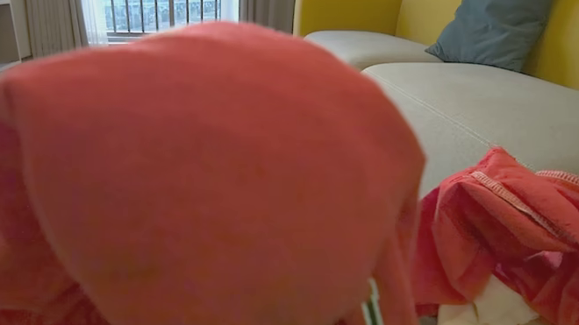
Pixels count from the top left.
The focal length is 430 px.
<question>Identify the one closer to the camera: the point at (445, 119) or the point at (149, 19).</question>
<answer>The point at (445, 119)</answer>
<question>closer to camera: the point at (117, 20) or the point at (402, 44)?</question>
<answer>The point at (402, 44)</answer>
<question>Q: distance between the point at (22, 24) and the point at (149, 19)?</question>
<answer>Around 3.1 ft</answer>
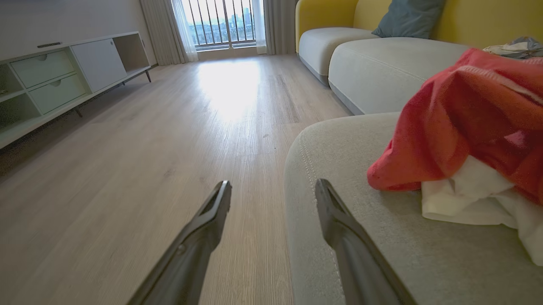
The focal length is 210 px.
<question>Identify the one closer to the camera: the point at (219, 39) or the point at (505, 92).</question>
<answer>The point at (505, 92)</answer>
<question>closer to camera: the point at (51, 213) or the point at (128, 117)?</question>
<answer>The point at (51, 213)</answer>
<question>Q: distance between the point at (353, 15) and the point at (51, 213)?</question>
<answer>Around 9.0 ft</answer>
